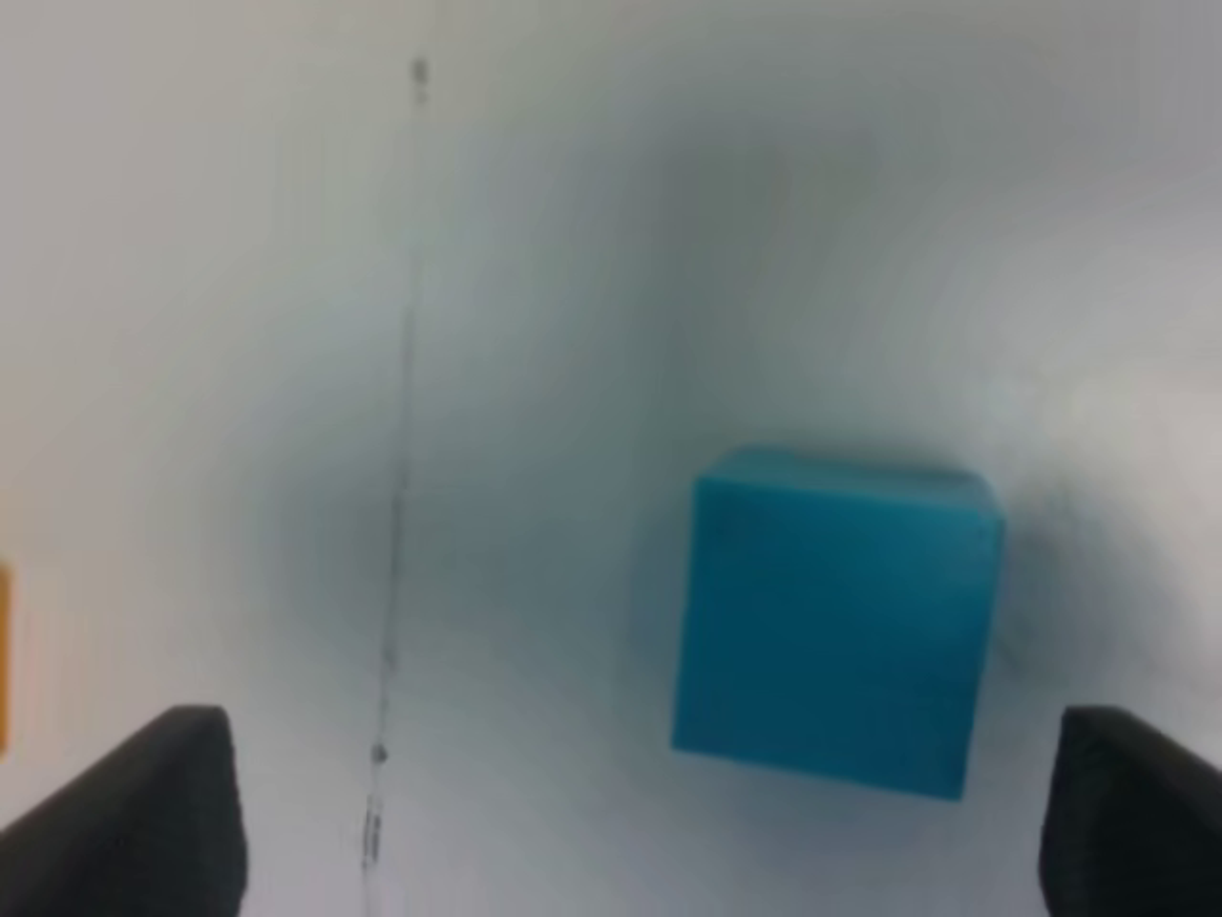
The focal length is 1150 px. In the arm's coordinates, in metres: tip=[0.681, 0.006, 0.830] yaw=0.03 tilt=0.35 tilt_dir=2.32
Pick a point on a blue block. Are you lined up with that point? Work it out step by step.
Blue block: pixel (846, 581)
Where the gripper would land: (715, 633)
Offset right in the picture ≈ 0.019 m
Offset up in the picture ≈ 0.008 m
Picture right, in the arm's axes = (cos(yaw), sin(yaw)) = (cos(0.03), sin(0.03)) = (1.000, 0.030)
Picture up, in the arm's axes = (-sin(yaw), cos(yaw)) = (-0.030, 1.000)
Move = offset right · picture right + offset up · picture up = 0.019 · (1.000, 0.030) + 0.008 · (-0.030, 1.000) = (0.019, 0.009) m
Target = tip + move = (0.681, 0.006) + (0.019, 0.009) = (0.700, 0.015) m
Distance to move = √(0.019² + 0.009²) = 0.021 m
Lined up (within 0.02 m)? 0.021 ≥ 0.02, so no
